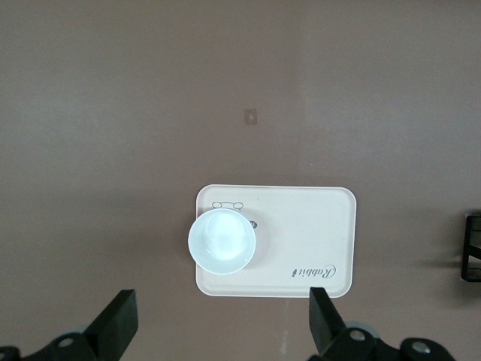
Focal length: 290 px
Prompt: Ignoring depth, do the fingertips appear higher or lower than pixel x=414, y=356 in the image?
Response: higher

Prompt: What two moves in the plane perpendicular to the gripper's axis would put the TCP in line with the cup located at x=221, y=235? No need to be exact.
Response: left 3 centimeters; down 7 centimeters

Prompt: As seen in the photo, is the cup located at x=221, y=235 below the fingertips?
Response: no

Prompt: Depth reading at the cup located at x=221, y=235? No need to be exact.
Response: roughly 55 centimeters

